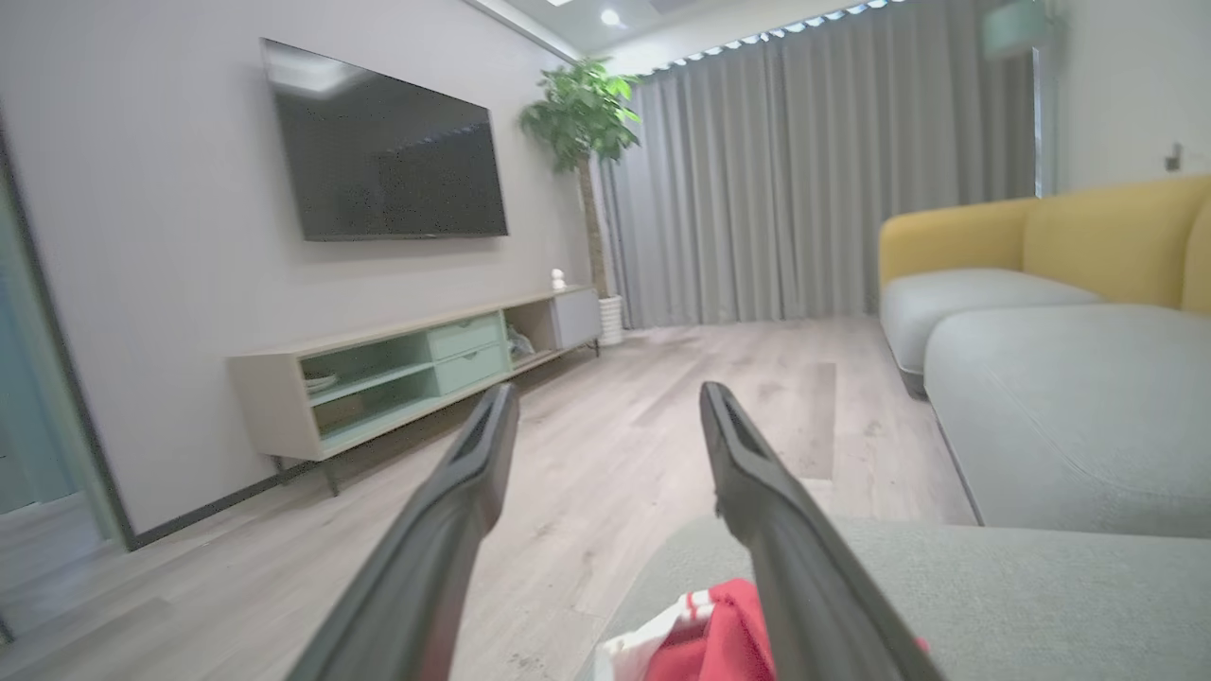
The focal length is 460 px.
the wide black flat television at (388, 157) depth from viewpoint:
201 cm
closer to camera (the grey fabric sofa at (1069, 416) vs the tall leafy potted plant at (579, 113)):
the grey fabric sofa
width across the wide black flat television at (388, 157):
72 cm
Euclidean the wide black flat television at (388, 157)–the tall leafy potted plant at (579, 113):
141 cm
